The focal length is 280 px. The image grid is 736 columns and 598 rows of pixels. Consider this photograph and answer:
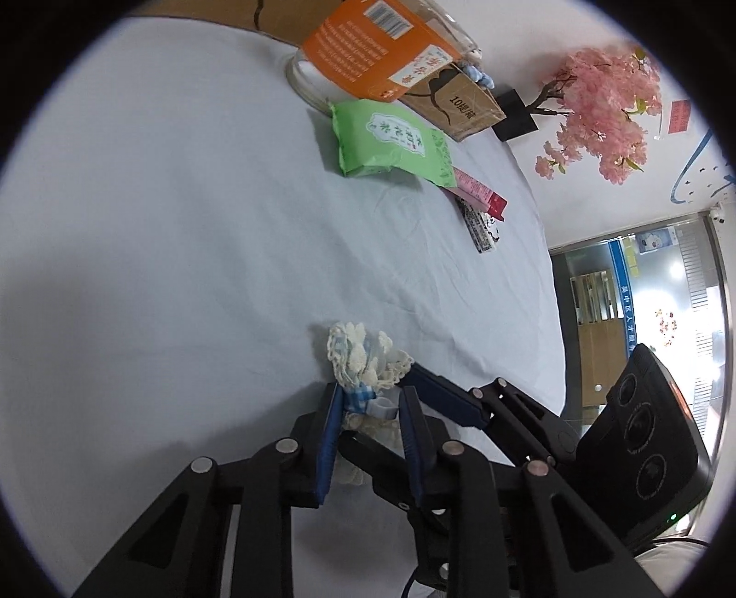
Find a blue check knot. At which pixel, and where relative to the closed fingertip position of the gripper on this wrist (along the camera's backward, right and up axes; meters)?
(364,364), offset (0.004, -0.002, 0.014)

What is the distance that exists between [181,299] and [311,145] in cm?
11.3

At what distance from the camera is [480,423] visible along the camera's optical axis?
0.443ft

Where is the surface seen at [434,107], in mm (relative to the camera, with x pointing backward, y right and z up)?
(-237, 72, 227)

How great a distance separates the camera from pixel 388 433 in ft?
0.39

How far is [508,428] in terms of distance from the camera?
0.425 ft

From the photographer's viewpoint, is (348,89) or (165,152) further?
(348,89)

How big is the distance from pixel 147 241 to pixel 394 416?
119 millimetres

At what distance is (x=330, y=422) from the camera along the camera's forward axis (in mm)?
92

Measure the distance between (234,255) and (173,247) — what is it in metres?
0.03

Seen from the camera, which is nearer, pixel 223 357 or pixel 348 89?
pixel 223 357

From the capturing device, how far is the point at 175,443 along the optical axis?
74 millimetres

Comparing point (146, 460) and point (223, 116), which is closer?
point (146, 460)

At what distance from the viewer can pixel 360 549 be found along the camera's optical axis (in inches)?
4.50

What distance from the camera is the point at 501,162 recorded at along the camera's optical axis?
1.453ft

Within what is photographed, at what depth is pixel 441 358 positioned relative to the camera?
18.6 cm

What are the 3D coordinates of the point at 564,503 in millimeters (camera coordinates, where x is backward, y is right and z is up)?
(-50, 52, -49)

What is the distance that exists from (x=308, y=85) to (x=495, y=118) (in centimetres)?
24.6

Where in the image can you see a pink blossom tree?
(603, 120)
